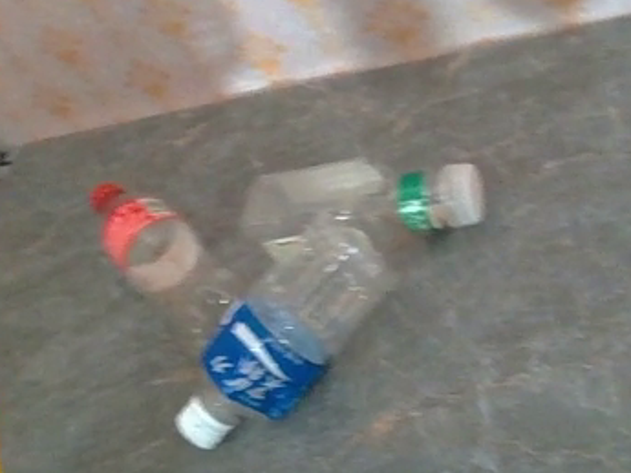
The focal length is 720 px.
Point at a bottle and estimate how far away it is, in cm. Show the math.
Location: (428, 201)
Opposite edges: (240, 222), (479, 180)
Apparent size = sqrt((479 - 240)**2 + (222 - 180)**2) = 243 px
Actual size ~ 16.6 cm
Distance from the camera = focal length * actual size / apparent size = 720 * 16.6 / 243 = 49.2 cm
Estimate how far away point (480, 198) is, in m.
0.46
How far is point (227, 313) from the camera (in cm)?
43.9
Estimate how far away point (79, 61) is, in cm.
75.0
